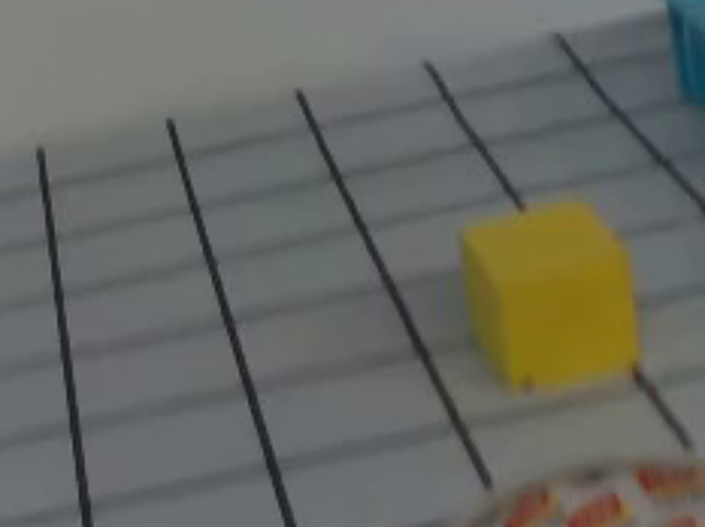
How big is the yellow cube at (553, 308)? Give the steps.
Physical size ≈ 4.8 cm
Endpoints: (534, 211), (569, 383)
Size in the image = √((569 − 534)² + (383 − 211)²) = 176 px
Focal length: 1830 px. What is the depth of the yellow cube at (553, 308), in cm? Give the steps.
Depth = focal length × physical size ÷ size in the image = 1830 × 4.8 ÷ 176 = 49.9 cm
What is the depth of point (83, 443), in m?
0.517
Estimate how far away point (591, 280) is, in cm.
48.7
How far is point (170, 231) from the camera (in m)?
0.633
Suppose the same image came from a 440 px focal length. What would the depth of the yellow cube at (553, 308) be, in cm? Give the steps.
Depth = focal length × physical size ÷ size in the image = 440 × 4.8 ÷ 176 = 12.0 cm
